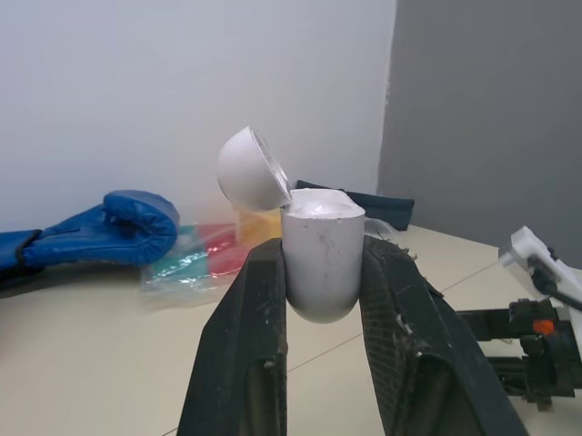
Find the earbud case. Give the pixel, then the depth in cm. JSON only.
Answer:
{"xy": [318, 278], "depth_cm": 8.3}

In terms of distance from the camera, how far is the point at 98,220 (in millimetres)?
528

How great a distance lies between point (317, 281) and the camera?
8.3 centimetres

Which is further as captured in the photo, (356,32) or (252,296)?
(356,32)

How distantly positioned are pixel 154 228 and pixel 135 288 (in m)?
0.08

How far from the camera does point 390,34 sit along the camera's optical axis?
92.5cm

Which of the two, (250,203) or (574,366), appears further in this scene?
(574,366)

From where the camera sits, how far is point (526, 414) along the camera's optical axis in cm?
26.7

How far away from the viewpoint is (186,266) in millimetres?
510

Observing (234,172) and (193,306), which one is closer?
(234,172)

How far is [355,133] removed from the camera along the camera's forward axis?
933mm

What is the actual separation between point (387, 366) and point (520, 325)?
23.1 centimetres

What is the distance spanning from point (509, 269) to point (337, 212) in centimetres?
22.0

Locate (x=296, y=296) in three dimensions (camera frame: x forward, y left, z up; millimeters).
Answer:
(86, -1, -19)

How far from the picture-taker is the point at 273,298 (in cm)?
6.8

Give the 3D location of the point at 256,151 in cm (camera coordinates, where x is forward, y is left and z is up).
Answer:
(8.3, 0.8, 1.6)

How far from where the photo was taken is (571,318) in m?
0.23

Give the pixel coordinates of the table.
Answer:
[92, 362]

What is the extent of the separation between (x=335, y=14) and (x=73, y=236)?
70.3cm
